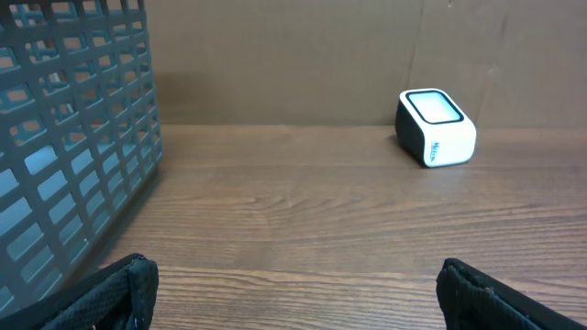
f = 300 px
The real-world width of the scanner at <436, 127> is close to 0.120 metres.
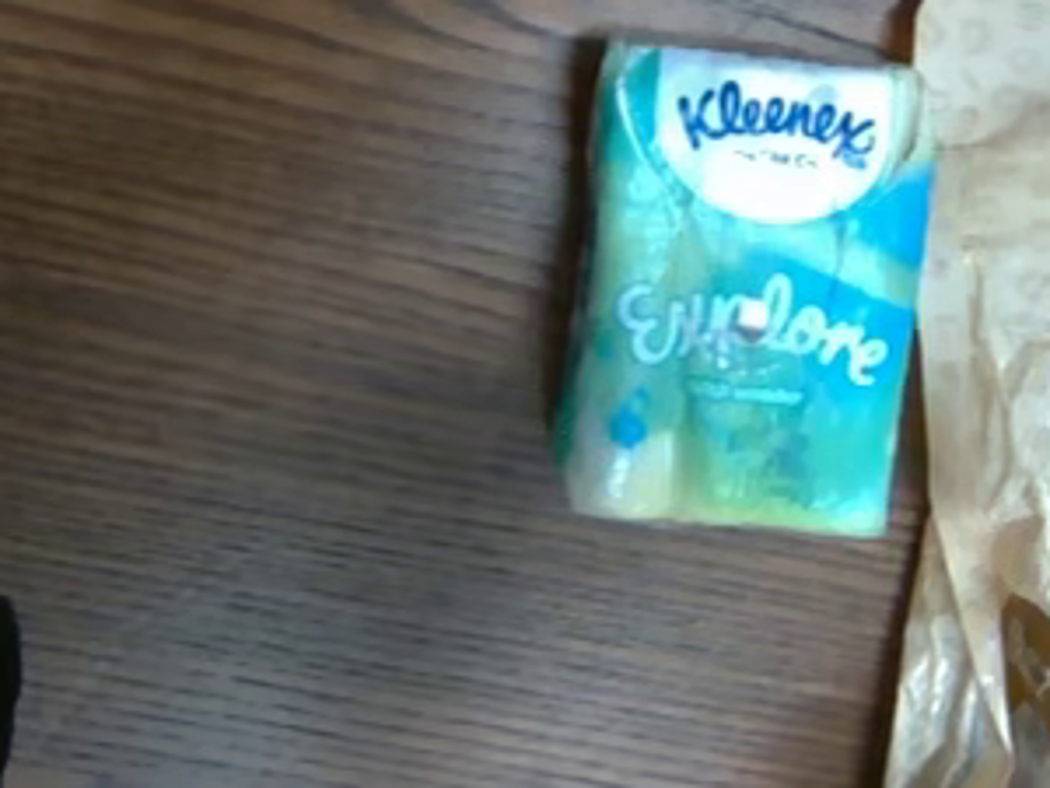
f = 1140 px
The real-world width of the pack at <747, 285> is close to 0.050 metres.
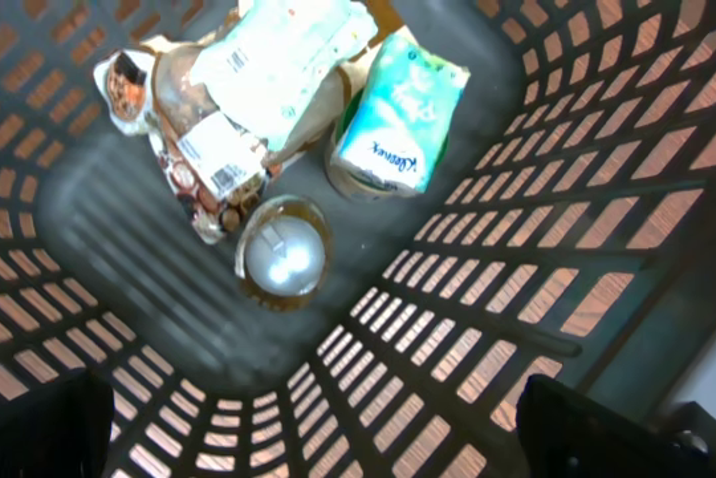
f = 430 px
The real-world width of the tissue pack at <395, 113> is close to 0.050 metres.
